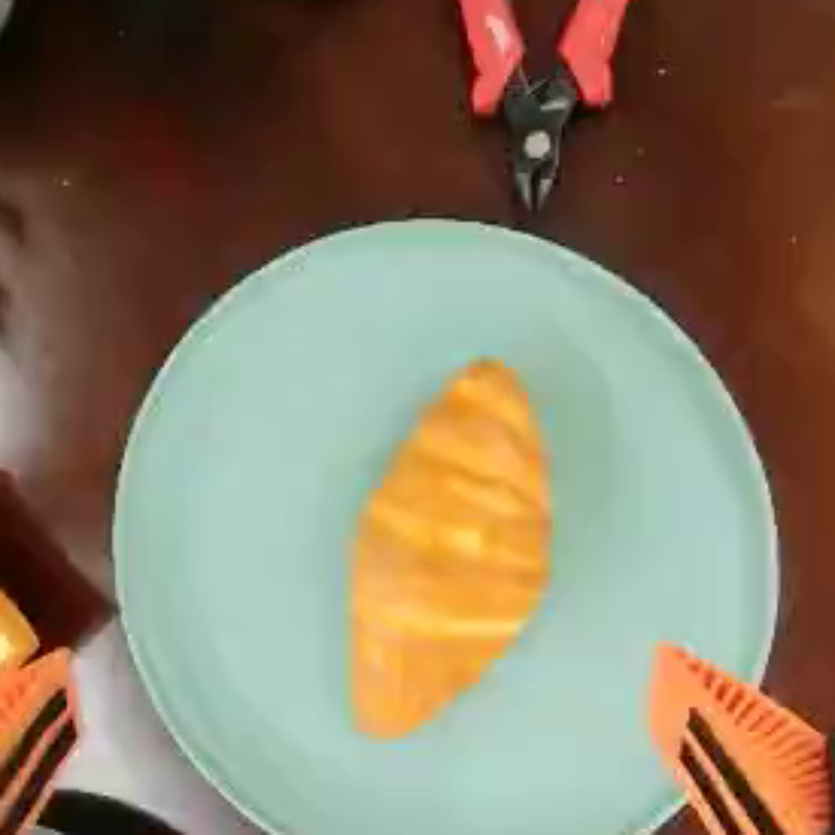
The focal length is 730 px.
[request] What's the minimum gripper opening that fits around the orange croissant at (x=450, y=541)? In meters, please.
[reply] approx. 0.065 meters
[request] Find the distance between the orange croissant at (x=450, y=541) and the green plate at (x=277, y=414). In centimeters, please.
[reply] approx. 9.9 centimeters
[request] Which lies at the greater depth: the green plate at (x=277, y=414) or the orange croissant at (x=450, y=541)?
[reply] the green plate
